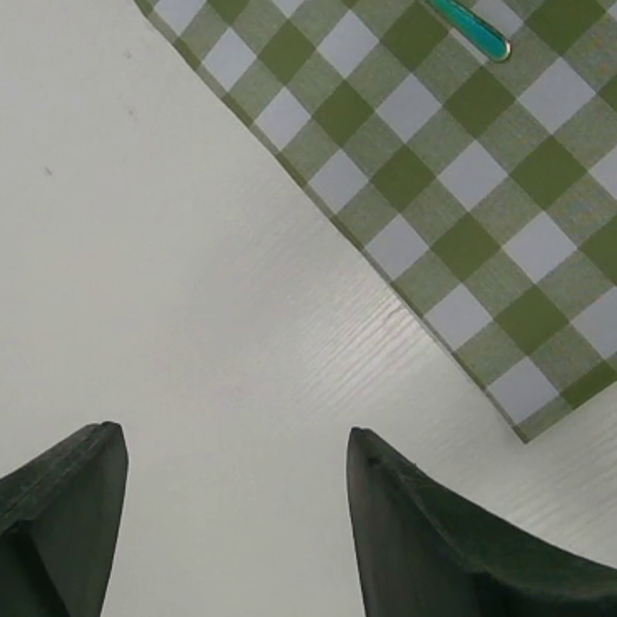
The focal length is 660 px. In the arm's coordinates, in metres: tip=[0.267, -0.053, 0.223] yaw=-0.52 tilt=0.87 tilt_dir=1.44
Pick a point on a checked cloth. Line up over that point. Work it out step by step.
Checked cloth: pixel (564, 203)
Where the gripper would land: (418, 357)
Gap right in the picture ≈ 0.066 m
Gap up in the picture ≈ 0.076 m
Picture right, in the arm's axes = (cos(yaw), sin(yaw)) = (cos(-0.52), sin(-0.52)) = (0.868, -0.497)
Picture up, in the arm's axes = (-sin(yaw), cos(yaw)) = (0.497, 0.868)
Move = gap right · picture right + gap up · picture up = 0.066 · (0.868, -0.497) + 0.076 · (0.497, 0.868) = (0.095, 0.033) m
New position = tip + move = (0.267, -0.053) + (0.095, 0.033) = (0.362, -0.020) m
Length of the move = √(0.095² + 0.033²) = 0.101 m
Lined up before the move (within 0.02 m)? 0.101 ≥ 0.02, so no
